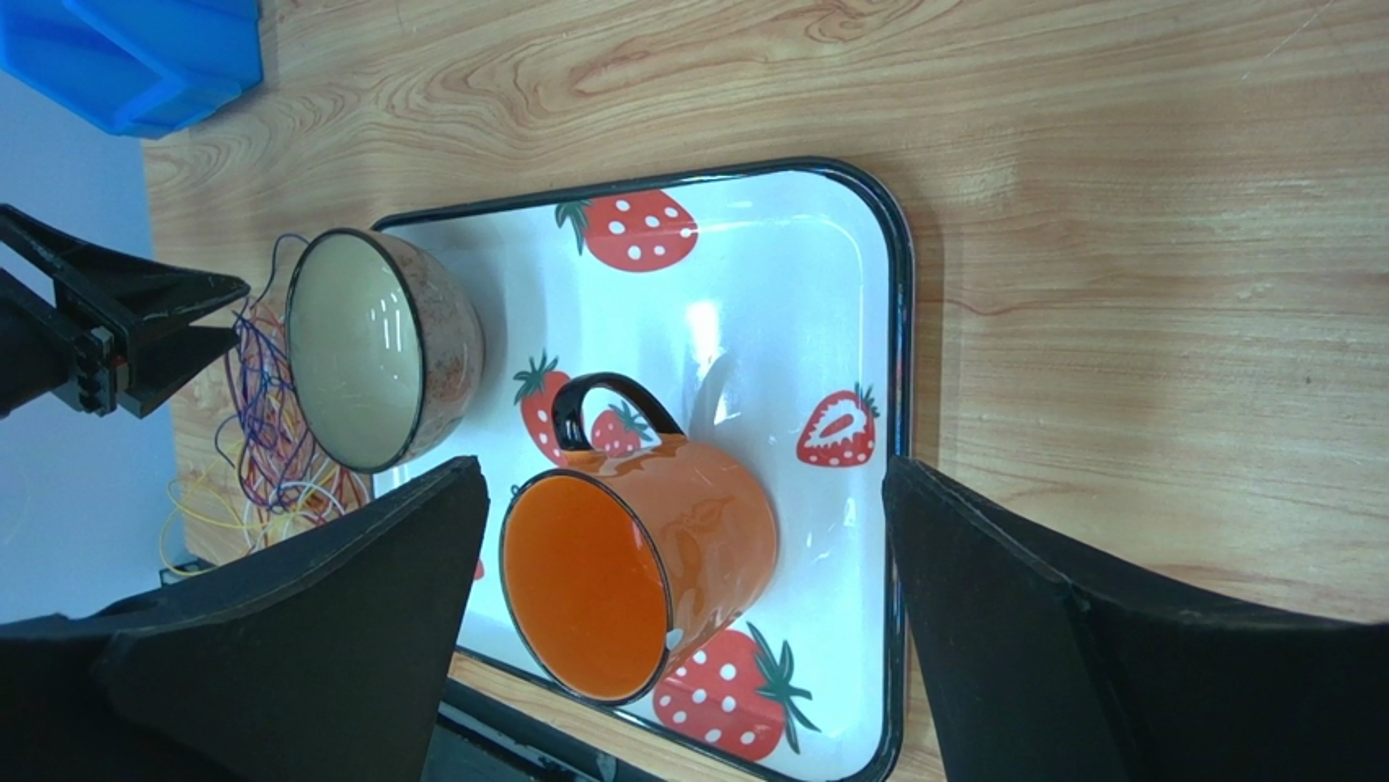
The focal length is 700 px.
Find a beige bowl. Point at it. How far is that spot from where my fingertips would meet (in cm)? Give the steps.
Where the fingertips would meet: at (682, 469), depth ≈ 14.9 cm
Beige bowl: at (383, 326), depth ≈ 41.6 cm
Forward = object depth - fingertip depth = 41.6 - 14.9 = 26.7 cm
Right of the fingertips ≈ -17.9 cm
Down from the fingertips ≈ -5.3 cm
Distance = sqrt(forward^2 + right^2 + down^2) = sqrt(26.7^2 + (-17.9)^2 + (-5.3)^2) = 32.6 cm
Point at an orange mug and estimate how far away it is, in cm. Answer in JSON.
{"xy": [634, 615], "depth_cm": 30.9}
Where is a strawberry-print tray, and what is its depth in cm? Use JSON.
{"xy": [711, 284], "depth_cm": 31.2}
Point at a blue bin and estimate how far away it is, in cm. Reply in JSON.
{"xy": [157, 65], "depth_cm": 45.3}
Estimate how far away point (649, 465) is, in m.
0.275
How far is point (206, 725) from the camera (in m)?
0.064
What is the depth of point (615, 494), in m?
0.244
